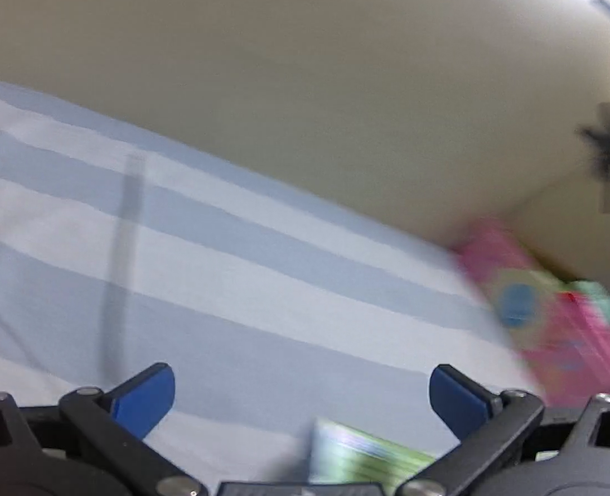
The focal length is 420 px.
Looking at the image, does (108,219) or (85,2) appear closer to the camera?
(108,219)

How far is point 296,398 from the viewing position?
18.3 centimetres

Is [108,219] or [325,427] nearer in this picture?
[325,427]

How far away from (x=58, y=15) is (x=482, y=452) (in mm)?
395

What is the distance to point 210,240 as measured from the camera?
25.8 cm

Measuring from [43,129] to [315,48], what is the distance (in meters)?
0.237

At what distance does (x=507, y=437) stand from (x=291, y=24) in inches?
13.17

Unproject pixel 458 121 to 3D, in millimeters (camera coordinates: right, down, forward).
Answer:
(157, -131, 381)

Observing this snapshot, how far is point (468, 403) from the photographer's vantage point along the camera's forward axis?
0.102 metres

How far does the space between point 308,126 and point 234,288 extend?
0.196 meters

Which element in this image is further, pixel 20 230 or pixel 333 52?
pixel 333 52

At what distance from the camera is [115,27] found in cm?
27.8

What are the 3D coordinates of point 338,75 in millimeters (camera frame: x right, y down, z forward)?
(29, -155, 340)

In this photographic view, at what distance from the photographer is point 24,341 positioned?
13.1cm

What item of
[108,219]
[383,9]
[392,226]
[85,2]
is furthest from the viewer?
[392,226]

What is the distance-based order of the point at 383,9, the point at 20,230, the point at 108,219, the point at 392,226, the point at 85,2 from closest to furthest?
the point at 20,230, the point at 108,219, the point at 85,2, the point at 383,9, the point at 392,226

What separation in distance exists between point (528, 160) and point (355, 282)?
28.4 centimetres

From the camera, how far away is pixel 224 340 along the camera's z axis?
19.2cm

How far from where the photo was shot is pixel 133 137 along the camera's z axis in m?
0.327

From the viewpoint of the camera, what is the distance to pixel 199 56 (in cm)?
30.9

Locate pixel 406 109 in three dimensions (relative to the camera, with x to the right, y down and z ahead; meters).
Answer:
(0.097, -0.135, 0.366)

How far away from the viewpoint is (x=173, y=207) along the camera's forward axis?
26.7 centimetres

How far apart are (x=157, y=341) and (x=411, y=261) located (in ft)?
0.961
